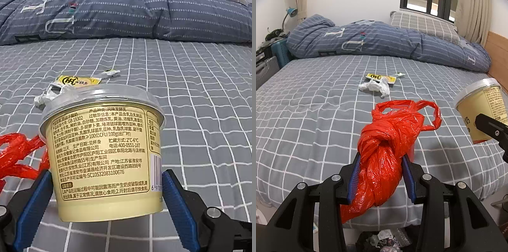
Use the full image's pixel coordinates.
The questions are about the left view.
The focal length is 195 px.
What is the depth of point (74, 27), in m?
0.76
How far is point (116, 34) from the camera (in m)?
0.76
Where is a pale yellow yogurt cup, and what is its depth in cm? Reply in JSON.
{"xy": [104, 152], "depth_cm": 9.5}
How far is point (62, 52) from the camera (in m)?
0.70
